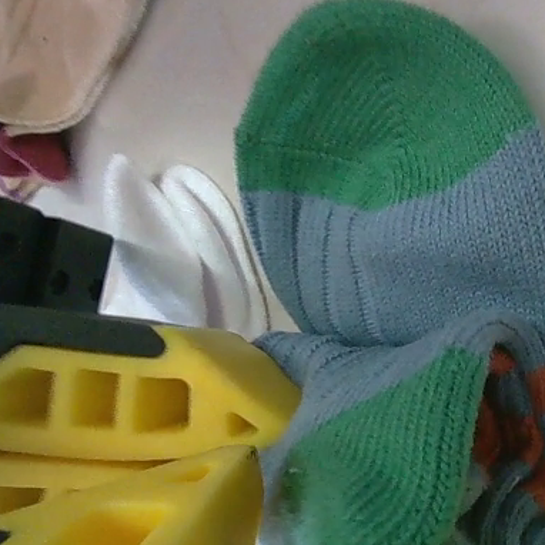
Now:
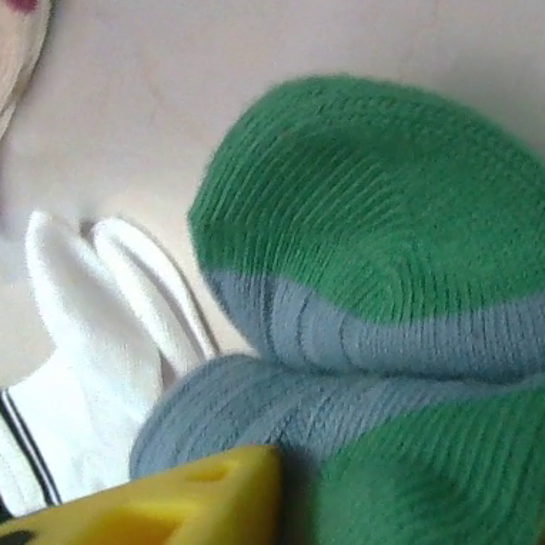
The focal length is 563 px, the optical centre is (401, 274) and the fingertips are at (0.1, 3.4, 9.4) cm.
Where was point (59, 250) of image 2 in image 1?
[130, 187]
